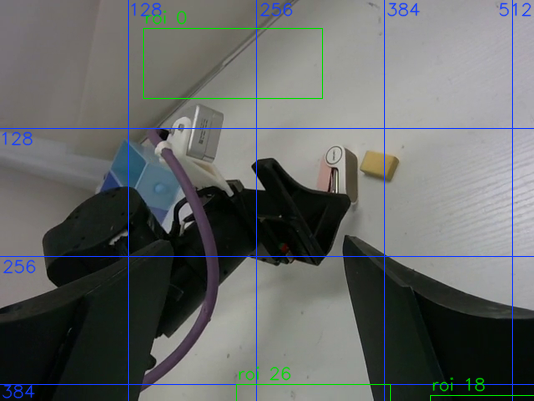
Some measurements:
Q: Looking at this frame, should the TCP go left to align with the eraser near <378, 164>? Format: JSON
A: {"estimate": false}
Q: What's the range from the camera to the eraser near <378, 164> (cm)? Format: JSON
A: {"estimate_cm": 32.7}
